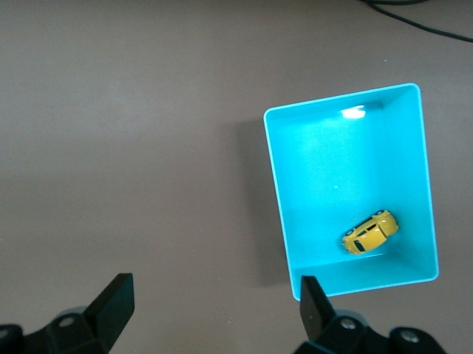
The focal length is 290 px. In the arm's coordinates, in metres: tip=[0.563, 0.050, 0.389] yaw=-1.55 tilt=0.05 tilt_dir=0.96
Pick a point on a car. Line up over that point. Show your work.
Car: pixel (370, 231)
Going straight down, the gripper lands at: (239, 191)
Offset right in the picture: about 0.239 m
Offset up in the picture: about -0.072 m
Picture right, in the arm's axes = (cos(yaw), sin(yaw)) = (cos(-1.55), sin(-1.55)) = (0.021, -1.000)
Picture up, in the arm's axes = (-sin(yaw), cos(yaw)) = (1.000, 0.021)
Move = offset right * picture right + offset up * picture up = 0.239 * (0.021, -1.000) + (-0.072) * (1.000, 0.021) = (-0.067, -0.241) m
New position = tip + move = (0.563, 0.050) + (-0.067, -0.241) = (0.496, -0.191) m
Length of the move = sqrt((-0.067)^2 + (-0.241)^2) = 0.250 m
Lined up before moving (within 0.02 m)? 0.250 >= 0.02, so no
